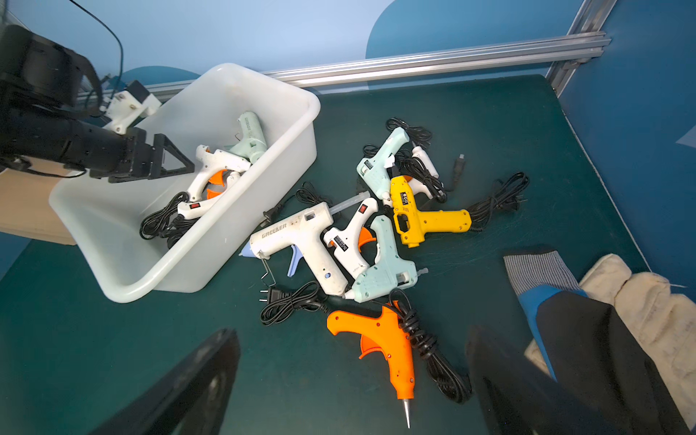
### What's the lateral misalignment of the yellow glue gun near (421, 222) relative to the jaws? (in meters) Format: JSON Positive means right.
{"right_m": 0.115}

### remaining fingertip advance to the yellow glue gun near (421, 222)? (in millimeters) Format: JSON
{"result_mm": 277}

